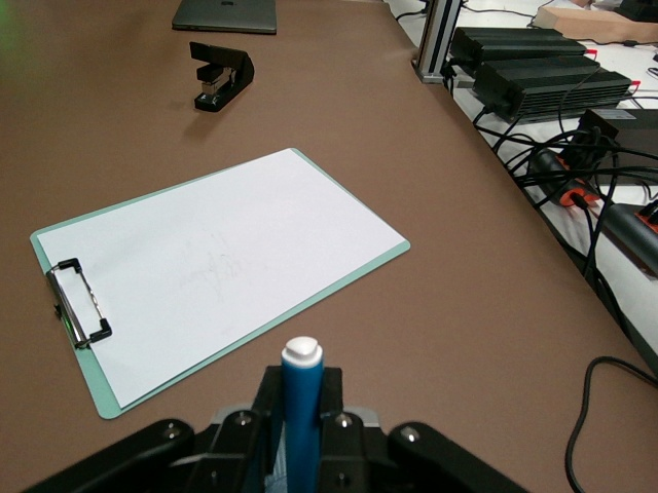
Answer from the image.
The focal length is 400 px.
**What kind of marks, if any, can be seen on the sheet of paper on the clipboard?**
Very faint scribbles

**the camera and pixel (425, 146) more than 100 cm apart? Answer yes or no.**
no

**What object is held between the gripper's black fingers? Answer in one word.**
Marker

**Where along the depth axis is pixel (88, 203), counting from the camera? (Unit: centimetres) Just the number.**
41.9

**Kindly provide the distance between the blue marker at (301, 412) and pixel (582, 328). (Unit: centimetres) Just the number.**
32.8

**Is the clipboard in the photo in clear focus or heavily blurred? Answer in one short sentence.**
The clipboard is in clear focus.

